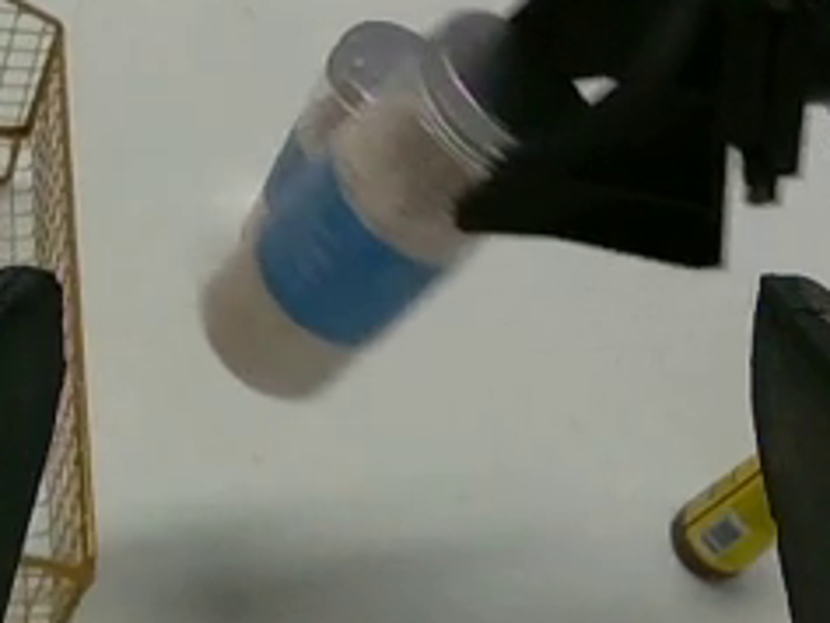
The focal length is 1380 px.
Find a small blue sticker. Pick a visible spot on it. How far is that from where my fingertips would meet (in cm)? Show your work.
Where the fingertips would meet: at (400, 298), depth ≈ 14.9 cm
Small blue sticker: at (330, 271), depth ≈ 44.6 cm
Forward = object depth - fingertip depth = 44.6 - 14.9 = 29.7 cm
Right of the fingertips ≈ -3.3 cm
Down from the fingertips ≈ 2.5 cm
Total distance = √(forward² + right² + down²) = √(29.7² + (-3.3)² + 2.5²) = 30.0 cm
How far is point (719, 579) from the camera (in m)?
0.722
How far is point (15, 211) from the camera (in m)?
0.684
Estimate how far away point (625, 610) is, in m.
0.686
